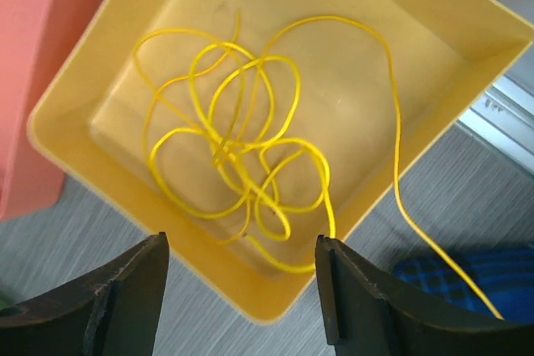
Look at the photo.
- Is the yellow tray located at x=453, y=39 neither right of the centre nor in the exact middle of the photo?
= no
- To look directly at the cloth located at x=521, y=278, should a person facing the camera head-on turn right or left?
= left
